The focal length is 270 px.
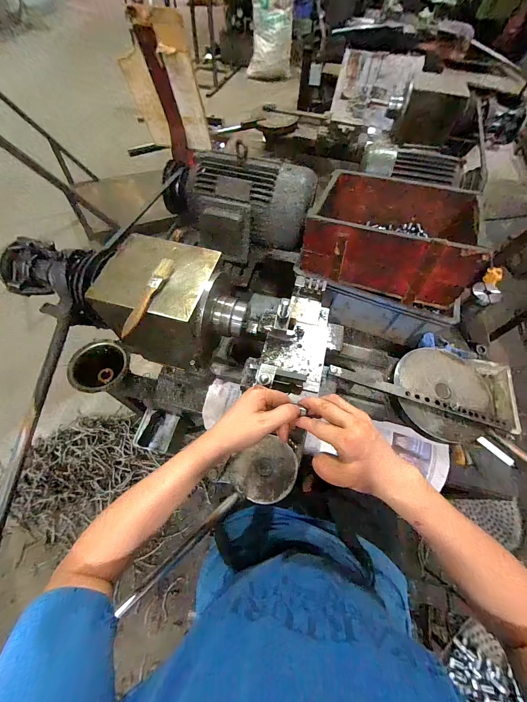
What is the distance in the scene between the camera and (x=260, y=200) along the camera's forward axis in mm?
625

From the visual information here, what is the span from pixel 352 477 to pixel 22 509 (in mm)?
1457

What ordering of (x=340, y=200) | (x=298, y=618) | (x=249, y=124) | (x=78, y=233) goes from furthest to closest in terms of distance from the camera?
(x=78, y=233) > (x=249, y=124) > (x=340, y=200) > (x=298, y=618)

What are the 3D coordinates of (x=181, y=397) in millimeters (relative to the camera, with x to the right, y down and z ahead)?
(-207, 118, 676)

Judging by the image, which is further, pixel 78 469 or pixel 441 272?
pixel 78 469

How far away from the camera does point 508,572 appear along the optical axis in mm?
270

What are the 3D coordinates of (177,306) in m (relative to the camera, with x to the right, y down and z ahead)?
(-0.133, -0.069, 0.416)

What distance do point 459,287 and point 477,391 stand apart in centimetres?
22.0

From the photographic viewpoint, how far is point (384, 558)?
515mm

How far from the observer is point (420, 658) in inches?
8.97

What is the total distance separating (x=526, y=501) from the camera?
137.4 centimetres

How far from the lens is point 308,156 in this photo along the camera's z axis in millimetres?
1172

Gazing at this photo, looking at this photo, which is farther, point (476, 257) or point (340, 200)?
point (340, 200)

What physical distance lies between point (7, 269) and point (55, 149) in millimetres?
1933

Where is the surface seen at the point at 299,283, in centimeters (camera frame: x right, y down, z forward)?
(8.2, -15.3, 60.4)

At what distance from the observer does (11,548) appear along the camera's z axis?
1085 millimetres

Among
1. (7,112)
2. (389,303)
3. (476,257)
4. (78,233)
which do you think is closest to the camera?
(476,257)

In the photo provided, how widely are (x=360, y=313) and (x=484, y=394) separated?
32.4cm

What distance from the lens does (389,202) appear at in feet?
2.31

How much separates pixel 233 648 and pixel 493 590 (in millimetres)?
251

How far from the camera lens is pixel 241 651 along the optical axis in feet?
0.71

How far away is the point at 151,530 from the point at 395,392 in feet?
1.49

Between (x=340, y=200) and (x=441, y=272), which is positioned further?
(x=340, y=200)
